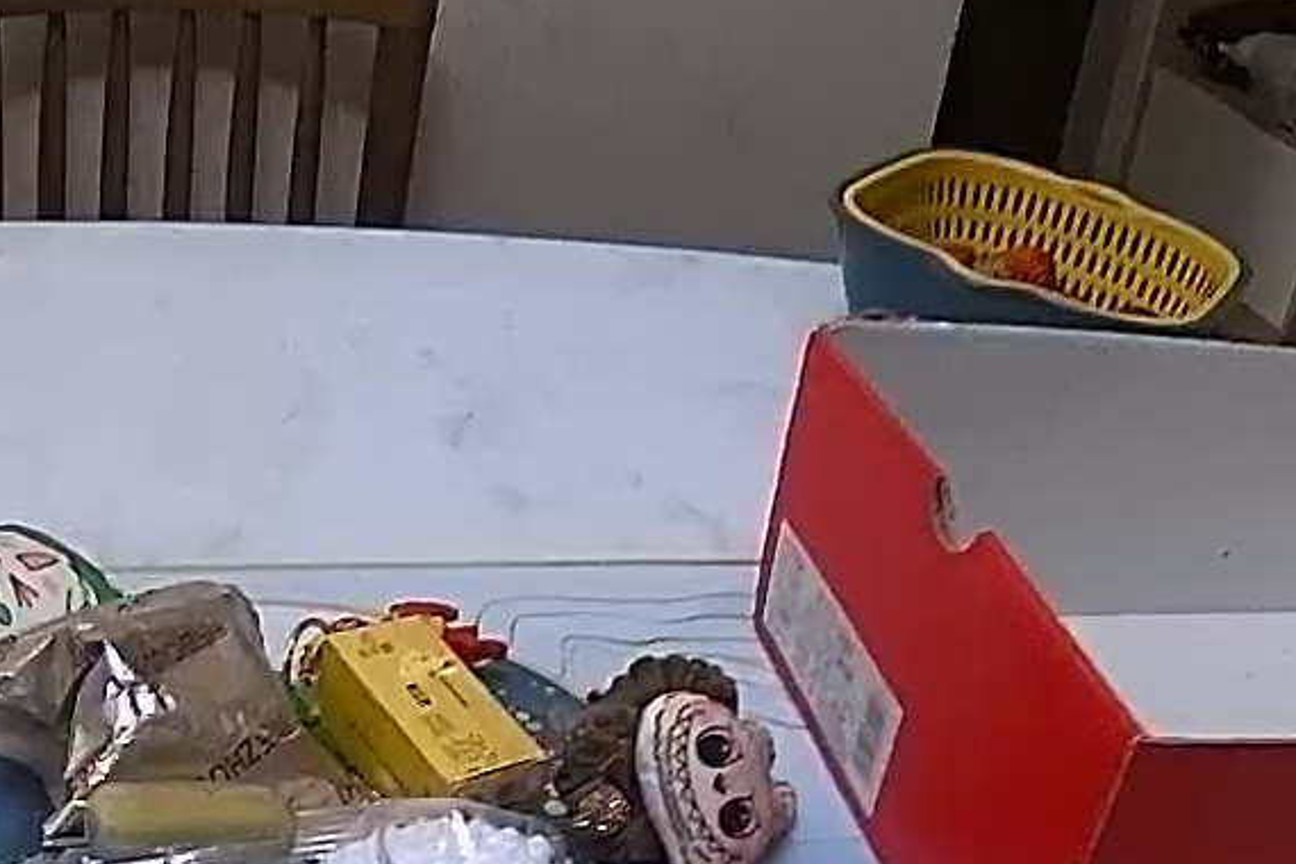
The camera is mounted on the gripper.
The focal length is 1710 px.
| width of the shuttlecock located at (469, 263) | No shuttlecock in this image |
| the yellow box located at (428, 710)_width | 4.2 cm |
